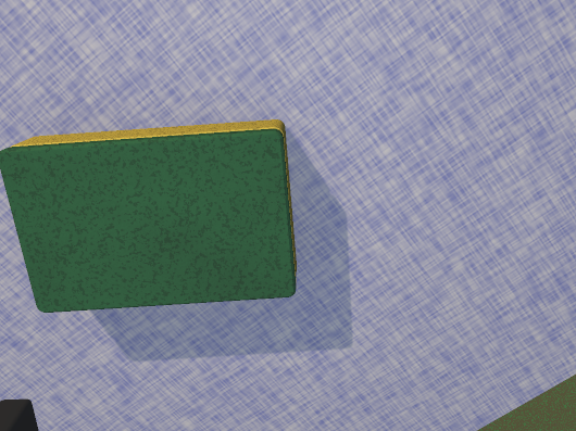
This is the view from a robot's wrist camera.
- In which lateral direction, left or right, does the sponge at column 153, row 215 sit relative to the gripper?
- My answer: left.
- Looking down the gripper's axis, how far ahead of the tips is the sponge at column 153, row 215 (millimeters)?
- About 115 millimeters, forward only.
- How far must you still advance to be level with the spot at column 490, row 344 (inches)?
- 5.3 inches in the pointing direction.
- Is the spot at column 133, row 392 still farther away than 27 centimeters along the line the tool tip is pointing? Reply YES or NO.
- NO
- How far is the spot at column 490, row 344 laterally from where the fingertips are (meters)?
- Best guess: 0.083 meters to the right.
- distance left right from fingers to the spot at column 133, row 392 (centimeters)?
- It comes to 9.1 centimeters to the left.
